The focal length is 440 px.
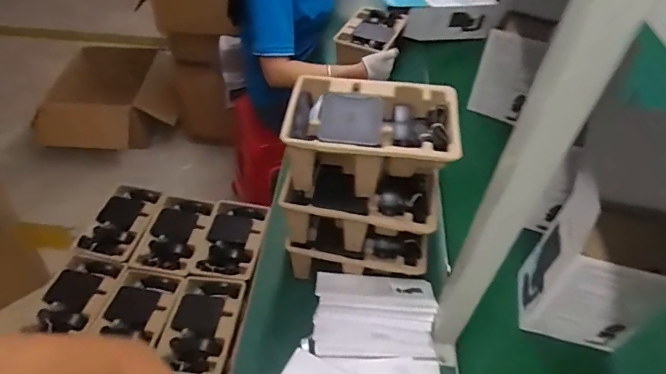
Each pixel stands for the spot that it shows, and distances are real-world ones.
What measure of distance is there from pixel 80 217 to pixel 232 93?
98.8 centimetres

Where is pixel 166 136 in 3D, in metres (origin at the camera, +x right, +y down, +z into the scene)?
(-0.782, -0.236, 2.058)

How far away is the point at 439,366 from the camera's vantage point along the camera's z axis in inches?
26.22

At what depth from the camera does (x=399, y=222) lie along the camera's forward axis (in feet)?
2.03

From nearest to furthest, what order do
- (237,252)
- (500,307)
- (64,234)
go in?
1. (500,307)
2. (237,252)
3. (64,234)

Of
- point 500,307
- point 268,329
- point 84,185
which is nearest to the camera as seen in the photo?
point 268,329

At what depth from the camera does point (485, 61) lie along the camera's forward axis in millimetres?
1038

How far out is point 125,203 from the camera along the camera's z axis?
1166mm

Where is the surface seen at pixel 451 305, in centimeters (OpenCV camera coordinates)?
(17.5, 17.5, 64.9)

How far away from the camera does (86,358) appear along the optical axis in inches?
13.24

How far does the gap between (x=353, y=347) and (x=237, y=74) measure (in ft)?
4.36

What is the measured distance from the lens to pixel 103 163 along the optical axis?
6.664ft

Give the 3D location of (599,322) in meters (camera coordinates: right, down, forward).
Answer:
(0.404, 0.205, 0.664)

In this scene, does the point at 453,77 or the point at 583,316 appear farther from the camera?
the point at 453,77

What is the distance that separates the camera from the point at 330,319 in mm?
685

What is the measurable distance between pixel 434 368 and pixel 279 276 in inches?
11.97

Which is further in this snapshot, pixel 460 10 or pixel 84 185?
pixel 84 185

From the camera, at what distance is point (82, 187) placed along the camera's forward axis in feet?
6.64

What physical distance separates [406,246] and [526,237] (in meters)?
0.29

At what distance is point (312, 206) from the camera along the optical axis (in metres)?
0.63

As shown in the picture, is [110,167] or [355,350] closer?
[355,350]

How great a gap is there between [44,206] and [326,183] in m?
1.86

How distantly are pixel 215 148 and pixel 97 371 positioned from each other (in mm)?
1747
